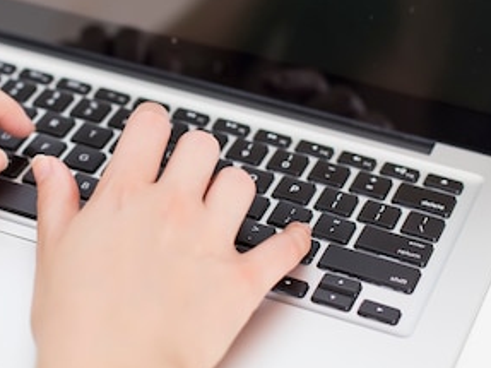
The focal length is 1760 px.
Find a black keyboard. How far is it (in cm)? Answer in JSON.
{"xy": [283, 166], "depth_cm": 80.7}
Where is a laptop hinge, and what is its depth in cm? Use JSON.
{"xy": [214, 91], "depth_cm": 86.3}
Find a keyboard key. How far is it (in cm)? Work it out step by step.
Location: (370, 269)
Edge pixels: (324, 255), (418, 281)
Size in the image = sqrt((418 - 324)^2 + (281 - 255)^2) = 98 px
Real size ≈ 4.2 cm
Depth = focal length * real size / size in the image = 1760 * 4.2 / 98 = 75.4 cm
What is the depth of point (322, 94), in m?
0.839
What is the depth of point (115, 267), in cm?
71.4
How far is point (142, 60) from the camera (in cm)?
87.3
